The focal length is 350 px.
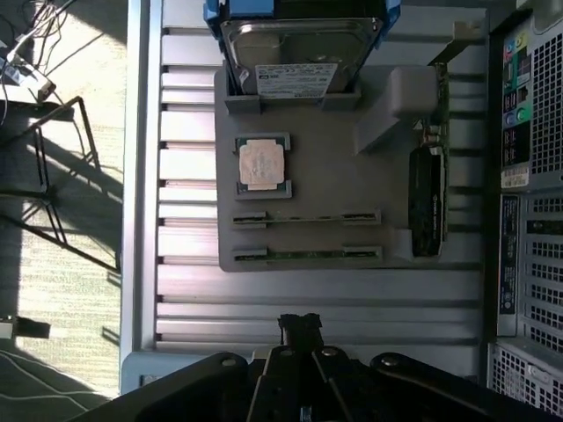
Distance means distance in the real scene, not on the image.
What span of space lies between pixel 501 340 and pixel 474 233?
108 millimetres

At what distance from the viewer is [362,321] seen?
1.166ft

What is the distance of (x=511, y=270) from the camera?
1.125 feet

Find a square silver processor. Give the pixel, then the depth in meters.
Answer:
(260, 164), 0.338 meters

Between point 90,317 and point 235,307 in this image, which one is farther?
point 90,317

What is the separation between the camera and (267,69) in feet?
0.864

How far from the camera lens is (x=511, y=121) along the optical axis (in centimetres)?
33.2

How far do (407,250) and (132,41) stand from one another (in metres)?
0.347

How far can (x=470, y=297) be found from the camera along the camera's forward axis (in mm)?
356

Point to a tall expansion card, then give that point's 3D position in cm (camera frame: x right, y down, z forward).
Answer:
(428, 202), at (12.3, -1.1, 28.6)

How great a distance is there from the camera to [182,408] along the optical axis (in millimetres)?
83

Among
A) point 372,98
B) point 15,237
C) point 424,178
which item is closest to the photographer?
point 424,178

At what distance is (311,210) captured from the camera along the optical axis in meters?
0.350

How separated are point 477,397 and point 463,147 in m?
0.336

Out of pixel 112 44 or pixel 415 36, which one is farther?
pixel 112 44

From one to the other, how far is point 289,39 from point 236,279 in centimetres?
22.9

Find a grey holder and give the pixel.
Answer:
(369, 105)

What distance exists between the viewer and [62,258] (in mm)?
1178

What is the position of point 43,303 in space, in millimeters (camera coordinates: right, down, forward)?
(-816, 305, 1179)

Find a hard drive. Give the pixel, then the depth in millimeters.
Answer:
[294, 53], 239 millimeters

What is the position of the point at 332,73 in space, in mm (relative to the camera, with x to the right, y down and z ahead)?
(42, -113, 275)
